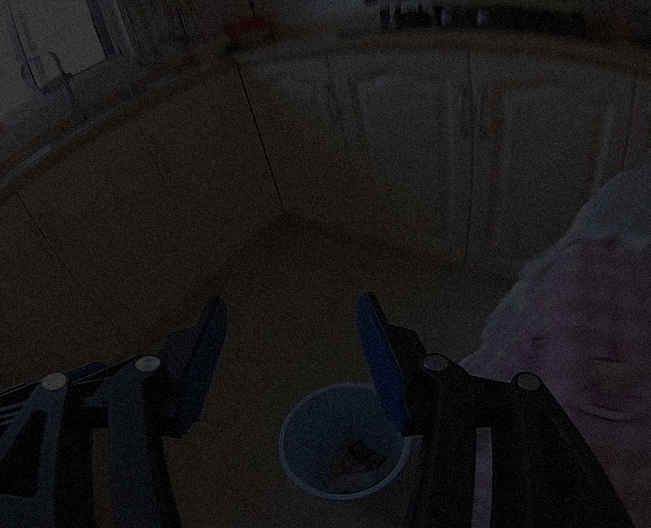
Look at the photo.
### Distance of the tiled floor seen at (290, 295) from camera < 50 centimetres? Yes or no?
No.

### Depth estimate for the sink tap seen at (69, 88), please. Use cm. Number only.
84.1

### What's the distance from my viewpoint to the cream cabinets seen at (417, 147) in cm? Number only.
83.8

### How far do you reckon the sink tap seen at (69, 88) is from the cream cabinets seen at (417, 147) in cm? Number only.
128.9

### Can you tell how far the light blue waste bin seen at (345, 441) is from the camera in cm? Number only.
76.0

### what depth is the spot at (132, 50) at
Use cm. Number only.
108.6

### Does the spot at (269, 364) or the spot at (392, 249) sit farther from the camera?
spot at (392, 249)

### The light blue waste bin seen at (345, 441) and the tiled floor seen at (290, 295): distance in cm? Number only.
58.2

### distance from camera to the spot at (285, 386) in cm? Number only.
92.1

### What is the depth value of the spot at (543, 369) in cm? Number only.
16.4

